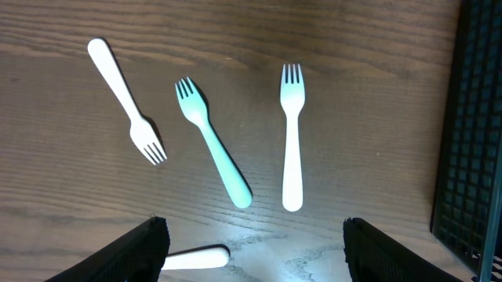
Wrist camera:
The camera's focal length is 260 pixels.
Prompt: Where, left or right, would the white handle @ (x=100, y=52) be in a left-right mirrored copy of the picture?
Response: Right.

Prompt: If this image were displayed mirrored, would the white handle show up on the left or right half?
Response: Right.

